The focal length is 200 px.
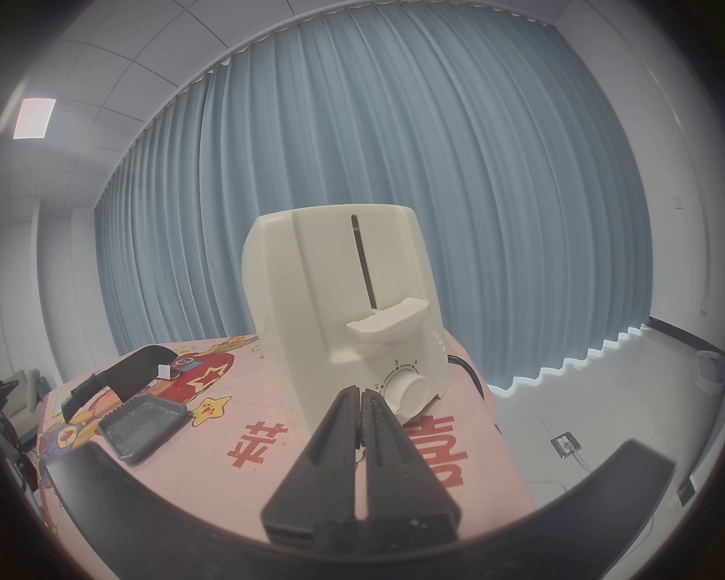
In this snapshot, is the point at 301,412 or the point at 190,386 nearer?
the point at 301,412

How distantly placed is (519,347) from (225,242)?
5.947 feet

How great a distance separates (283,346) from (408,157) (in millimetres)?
988

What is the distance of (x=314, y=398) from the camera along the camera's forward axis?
95mm

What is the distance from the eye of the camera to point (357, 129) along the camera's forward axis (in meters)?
0.787

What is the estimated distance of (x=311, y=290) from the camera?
95 millimetres

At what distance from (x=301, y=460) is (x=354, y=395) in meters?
0.037

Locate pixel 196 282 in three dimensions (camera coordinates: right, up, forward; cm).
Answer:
(-110.5, 4.7, 107.1)

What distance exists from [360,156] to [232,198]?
766 mm

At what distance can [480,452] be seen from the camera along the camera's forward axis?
0.089 metres

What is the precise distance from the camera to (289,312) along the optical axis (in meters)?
0.091

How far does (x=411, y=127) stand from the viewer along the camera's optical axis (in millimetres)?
781

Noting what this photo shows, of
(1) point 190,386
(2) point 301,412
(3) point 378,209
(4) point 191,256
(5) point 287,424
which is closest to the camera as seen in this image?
(2) point 301,412

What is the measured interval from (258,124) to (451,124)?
106.9 centimetres

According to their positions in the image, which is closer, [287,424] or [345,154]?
[287,424]

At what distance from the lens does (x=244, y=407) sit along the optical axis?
18.1 centimetres

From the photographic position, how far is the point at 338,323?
102 millimetres

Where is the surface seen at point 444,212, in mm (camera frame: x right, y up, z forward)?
(381, 360, 838)

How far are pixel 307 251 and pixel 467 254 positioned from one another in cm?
92.6

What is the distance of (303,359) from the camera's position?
3.68 inches

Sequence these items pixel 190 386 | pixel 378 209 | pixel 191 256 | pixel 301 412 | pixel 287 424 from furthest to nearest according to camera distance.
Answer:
pixel 191 256 > pixel 190 386 > pixel 287 424 > pixel 378 209 > pixel 301 412

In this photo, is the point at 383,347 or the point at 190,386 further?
the point at 190,386

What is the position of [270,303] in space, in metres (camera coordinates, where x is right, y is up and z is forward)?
(-0.045, -0.007, 0.091)
